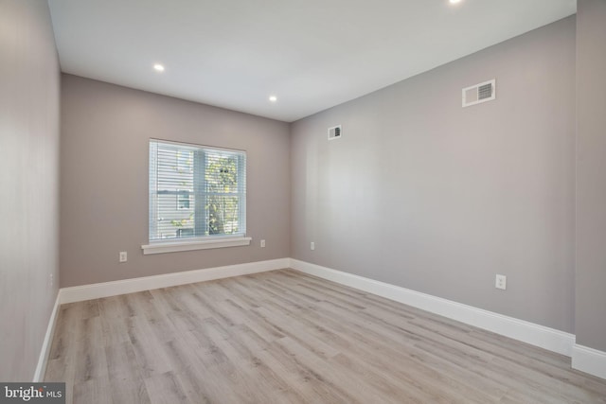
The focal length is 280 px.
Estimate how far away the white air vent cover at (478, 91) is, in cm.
274.0
